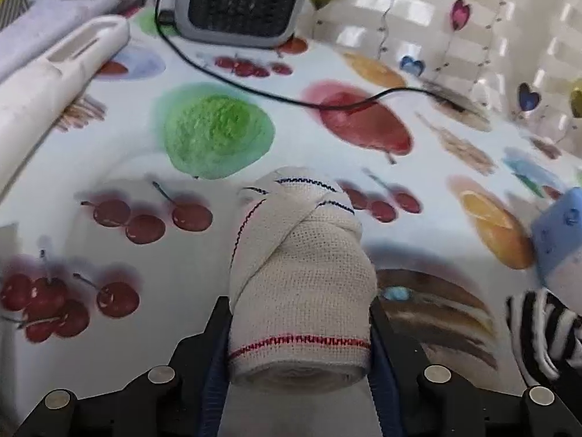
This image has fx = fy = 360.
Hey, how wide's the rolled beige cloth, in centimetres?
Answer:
About 4.5 centimeters
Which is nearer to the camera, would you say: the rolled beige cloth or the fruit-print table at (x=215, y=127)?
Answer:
The rolled beige cloth
